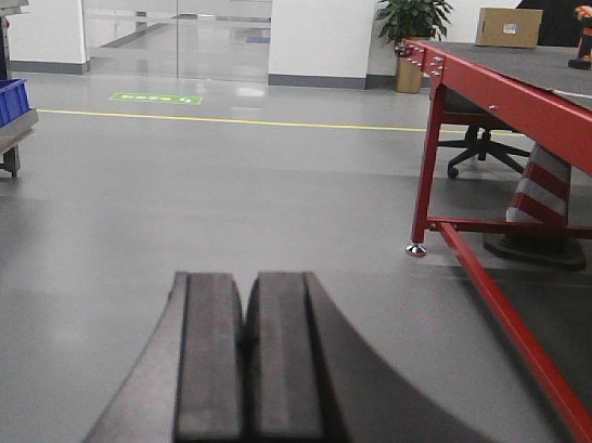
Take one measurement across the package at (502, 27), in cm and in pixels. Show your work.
Real size ≈ 23.9 cm
Edges: (478, 26), (538, 29)
Size in the image = √((538 - 478)² + (29 - 26)²) = 60 px
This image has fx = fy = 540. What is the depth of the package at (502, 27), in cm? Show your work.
Distance = focal length · real size / size in the image = 540 · 23.9 / 60 = 215.1 cm
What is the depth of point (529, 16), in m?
2.18
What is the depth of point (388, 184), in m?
2.81
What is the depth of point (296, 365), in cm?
9.0
